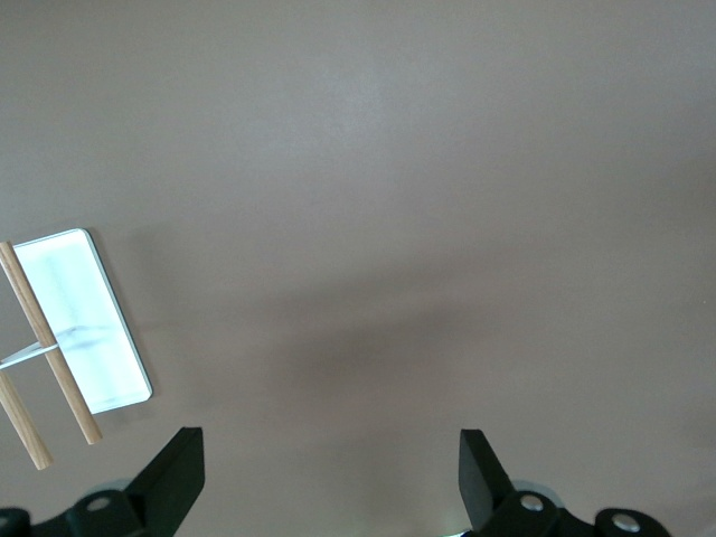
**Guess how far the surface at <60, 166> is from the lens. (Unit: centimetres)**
Approx. 52.2cm.

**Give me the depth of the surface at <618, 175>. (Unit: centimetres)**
Approx. 52.7cm.

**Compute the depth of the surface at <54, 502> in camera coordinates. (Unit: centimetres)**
Approx. 62.0cm.

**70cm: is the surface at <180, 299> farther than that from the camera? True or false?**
False.

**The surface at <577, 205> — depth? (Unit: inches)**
Approx. 21.1in.

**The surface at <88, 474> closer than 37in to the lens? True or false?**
True.

